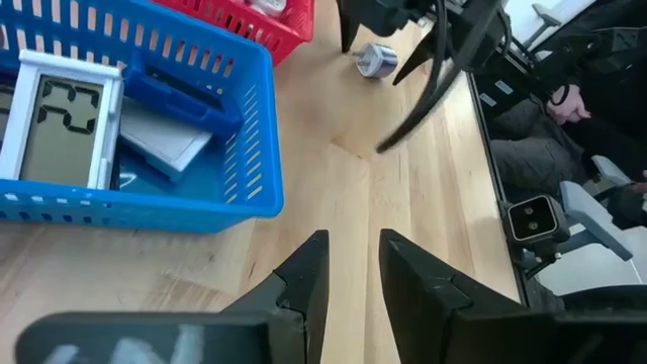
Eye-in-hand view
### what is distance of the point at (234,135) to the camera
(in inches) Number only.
7.9

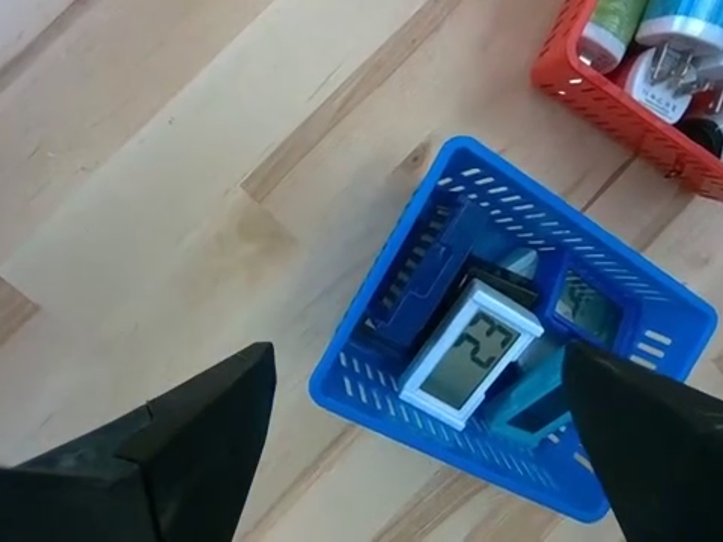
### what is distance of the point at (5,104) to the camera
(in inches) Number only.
7.8

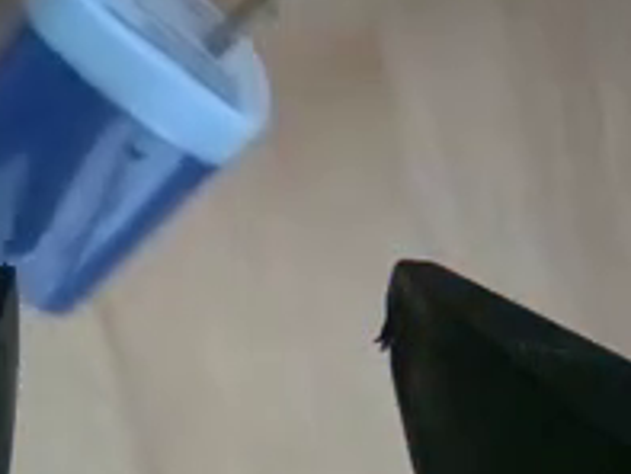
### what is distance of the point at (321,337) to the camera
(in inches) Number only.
6.3

